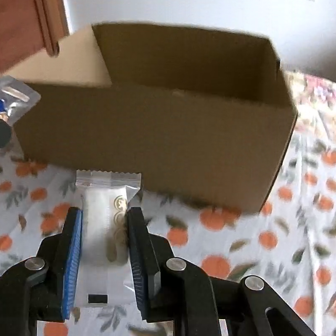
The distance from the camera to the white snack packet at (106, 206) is 4.5 inches.
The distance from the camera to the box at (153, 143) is 9.1 inches.
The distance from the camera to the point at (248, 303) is 2.7 inches.
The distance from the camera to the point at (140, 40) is 15.4 inches.
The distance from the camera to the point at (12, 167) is 11.7 inches.
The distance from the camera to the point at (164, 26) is 14.4 inches.
